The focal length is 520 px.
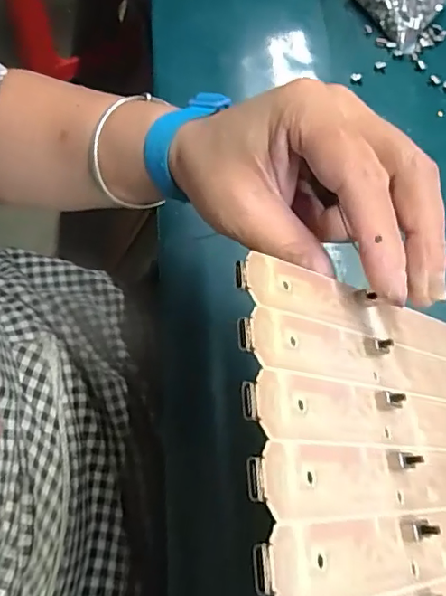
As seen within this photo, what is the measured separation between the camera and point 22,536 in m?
0.350

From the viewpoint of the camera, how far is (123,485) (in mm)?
440

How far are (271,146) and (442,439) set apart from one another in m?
0.124

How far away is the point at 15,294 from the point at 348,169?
32.3 centimetres

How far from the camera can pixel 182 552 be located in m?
0.336

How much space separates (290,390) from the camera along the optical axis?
0.157 m

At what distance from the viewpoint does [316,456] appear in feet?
0.513

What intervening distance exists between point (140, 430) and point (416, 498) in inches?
11.05

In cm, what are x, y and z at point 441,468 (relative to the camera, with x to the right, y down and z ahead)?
(7.6, 5.5, 20.4)

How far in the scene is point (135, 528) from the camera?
1.422 ft

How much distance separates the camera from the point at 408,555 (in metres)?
0.174

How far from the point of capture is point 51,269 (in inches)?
18.94

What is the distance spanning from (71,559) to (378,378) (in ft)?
0.912

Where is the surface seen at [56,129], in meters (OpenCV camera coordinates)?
(-0.100, -0.102, 0.300)

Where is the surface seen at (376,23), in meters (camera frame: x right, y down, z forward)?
(0.147, -0.258, 0.445)

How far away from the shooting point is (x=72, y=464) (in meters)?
0.389
